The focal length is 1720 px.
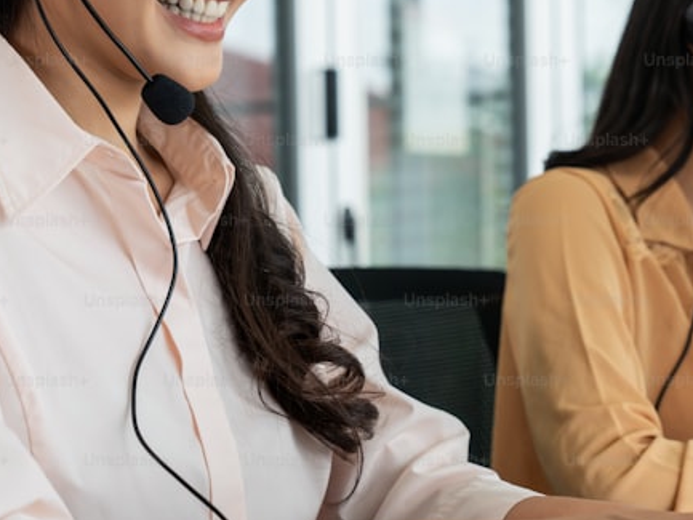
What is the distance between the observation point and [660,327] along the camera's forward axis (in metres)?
1.92

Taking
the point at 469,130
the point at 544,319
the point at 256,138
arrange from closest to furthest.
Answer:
the point at 544,319 < the point at 256,138 < the point at 469,130

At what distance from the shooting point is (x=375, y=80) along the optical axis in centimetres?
360

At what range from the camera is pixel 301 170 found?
11.3 ft

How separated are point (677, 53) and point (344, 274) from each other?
0.47 metres

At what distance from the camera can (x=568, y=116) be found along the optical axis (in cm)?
422

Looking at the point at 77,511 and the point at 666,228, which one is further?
the point at 666,228

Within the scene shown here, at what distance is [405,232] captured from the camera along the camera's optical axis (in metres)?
3.73

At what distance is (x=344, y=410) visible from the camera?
4.66 feet

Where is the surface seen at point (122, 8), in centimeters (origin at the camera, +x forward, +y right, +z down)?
(139, -18, -20)

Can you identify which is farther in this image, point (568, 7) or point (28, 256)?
point (568, 7)

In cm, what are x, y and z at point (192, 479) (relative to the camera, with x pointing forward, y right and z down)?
(134, -12, 17)

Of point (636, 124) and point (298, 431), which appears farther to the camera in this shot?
point (636, 124)

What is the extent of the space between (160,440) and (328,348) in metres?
0.20

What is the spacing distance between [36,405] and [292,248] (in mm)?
354

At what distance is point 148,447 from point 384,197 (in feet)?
7.82

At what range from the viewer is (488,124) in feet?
13.0

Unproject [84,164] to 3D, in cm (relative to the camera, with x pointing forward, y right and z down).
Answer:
(135, -20, -7)

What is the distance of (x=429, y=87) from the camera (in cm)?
377

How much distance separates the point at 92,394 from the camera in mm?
1295

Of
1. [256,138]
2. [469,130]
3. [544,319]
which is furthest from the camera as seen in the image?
[469,130]

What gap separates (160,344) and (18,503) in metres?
0.29

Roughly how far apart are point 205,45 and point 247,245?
0.57 feet
